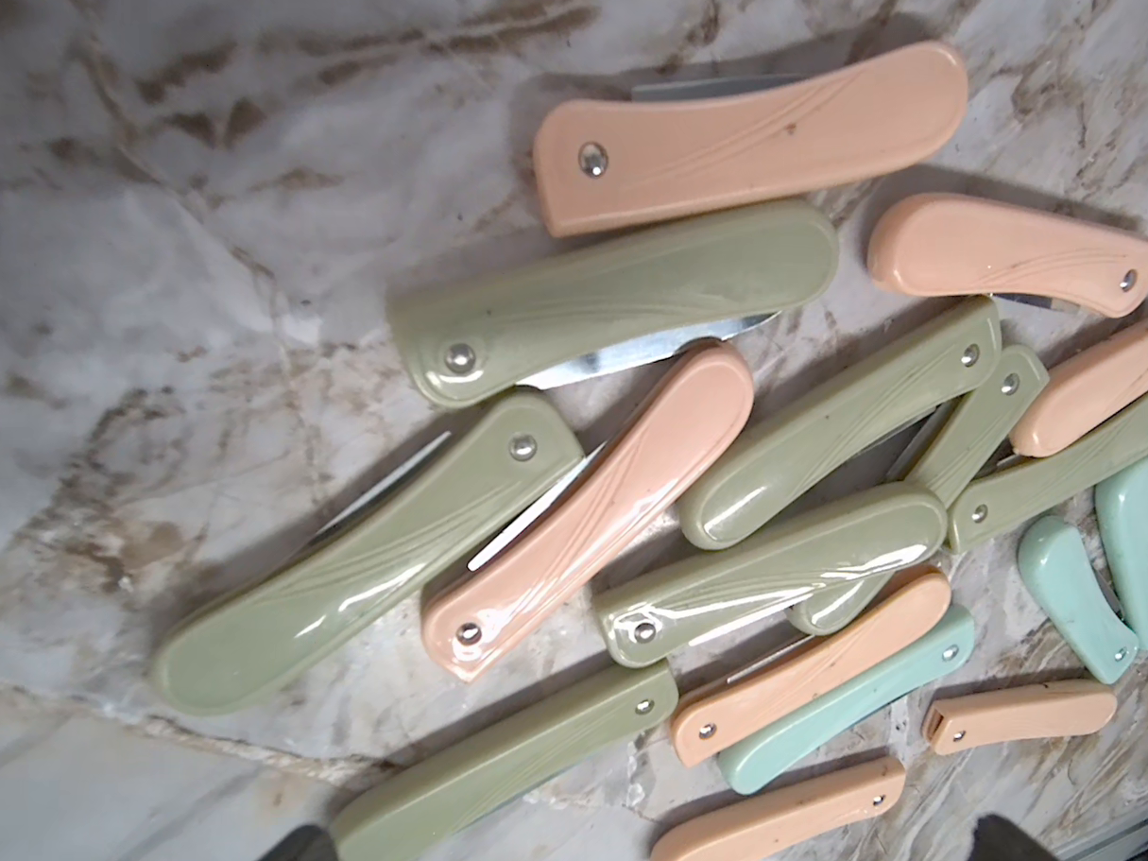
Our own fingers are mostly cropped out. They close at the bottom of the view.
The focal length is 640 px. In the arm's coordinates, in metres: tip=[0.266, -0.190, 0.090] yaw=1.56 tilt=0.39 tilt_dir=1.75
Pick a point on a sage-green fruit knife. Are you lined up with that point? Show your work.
Sage-green fruit knife: pixel (414, 526)
Spot straight below the gripper: (548, 609)
Offset right in the image ≈ -0.027 m
Offset up in the image ≈ 0.026 m
Image right, in the arm's axes = (cos(yaw), sin(yaw)) = (cos(1.56), sin(1.56)) = (0.011, 1.000)
Image up, in the arm's axes = (-sin(yaw), cos(yaw)) = (-1.000, 0.011)
Move = offset right × image right + offset up × image up = -0.027 × (0.011, 1.000) + 0.026 × (-1.000, 0.011) = (-0.026, -0.027) m
Goal = tip + move = (0.266, -0.190) + (-0.026, -0.027) = (0.240, -0.217) m
Length of the move = √((-0.026)² + (-0.027)²) = 0.037 m
Lined up (within 0.02 m)? 0.037 ≥ 0.02, so no
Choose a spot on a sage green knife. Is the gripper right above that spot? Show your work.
Sage green knife: pixel (918, 372)
Spot straight below the gripper: (548, 609)
Offset right in the image ≈ 0.100 m
Offset up in the image ≈ 0.046 m
Image right, in the arm's axes = (cos(yaw), sin(yaw)) = (cos(1.56), sin(1.56)) = (0.011, 1.000)
Image up, in the arm's axes = (-sin(yaw), cos(yaw)) = (-1.000, 0.011)
Move = offset right × image right + offset up × image up = 0.100 × (0.011, 1.000) + 0.046 × (-1.000, 0.011) = (-0.045, 0.101) m
Goal = tip + move = (0.266, -0.190) + (-0.045, 0.101) = (0.221, -0.089) m
Length of the move = √((-0.045)² + 0.101²) = 0.111 m
Lined up (within 0.02 m)? 0.111 ≥ 0.02, so no
